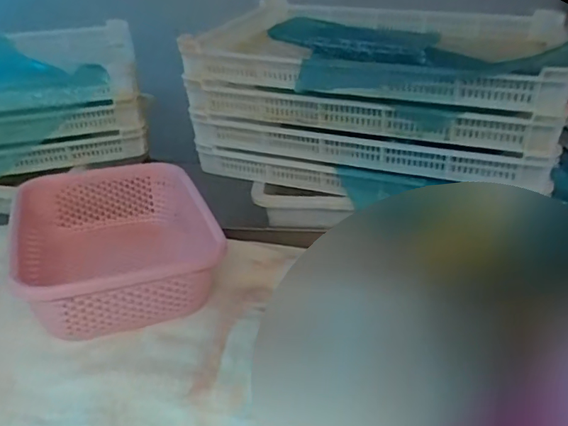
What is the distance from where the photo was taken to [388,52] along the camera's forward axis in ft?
2.506

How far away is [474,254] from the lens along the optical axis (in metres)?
1.397

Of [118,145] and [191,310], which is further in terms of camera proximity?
[118,145]

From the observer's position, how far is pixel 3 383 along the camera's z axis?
0.595 m

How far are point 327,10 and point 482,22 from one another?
29.0 cm

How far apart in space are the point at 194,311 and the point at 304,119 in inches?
13.23

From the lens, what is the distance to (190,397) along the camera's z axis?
0.570 metres

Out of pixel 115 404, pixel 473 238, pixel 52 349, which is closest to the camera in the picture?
pixel 115 404

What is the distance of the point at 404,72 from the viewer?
0.684 m

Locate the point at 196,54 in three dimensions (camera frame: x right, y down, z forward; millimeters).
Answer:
(-136, -246, 785)

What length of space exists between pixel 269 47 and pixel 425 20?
0.968 ft

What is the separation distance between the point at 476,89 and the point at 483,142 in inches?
3.29

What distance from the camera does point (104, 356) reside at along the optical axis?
61.1 centimetres

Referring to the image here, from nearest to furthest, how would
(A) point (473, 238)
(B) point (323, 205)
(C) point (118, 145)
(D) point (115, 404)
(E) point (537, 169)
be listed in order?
(D) point (115, 404) < (E) point (537, 169) < (B) point (323, 205) < (C) point (118, 145) < (A) point (473, 238)

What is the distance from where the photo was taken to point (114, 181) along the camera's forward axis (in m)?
0.848

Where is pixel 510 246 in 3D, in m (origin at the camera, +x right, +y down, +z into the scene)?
(0.629, 0.093, 1.396)

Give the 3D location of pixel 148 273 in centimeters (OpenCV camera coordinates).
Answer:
(-15.6, 7.0, 58.8)

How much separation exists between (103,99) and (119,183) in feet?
0.571

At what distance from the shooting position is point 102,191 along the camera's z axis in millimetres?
851

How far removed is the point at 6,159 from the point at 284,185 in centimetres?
50.3

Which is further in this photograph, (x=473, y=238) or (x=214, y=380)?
(x=473, y=238)

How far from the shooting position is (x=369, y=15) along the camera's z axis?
3.303 ft

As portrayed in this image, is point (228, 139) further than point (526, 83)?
Yes
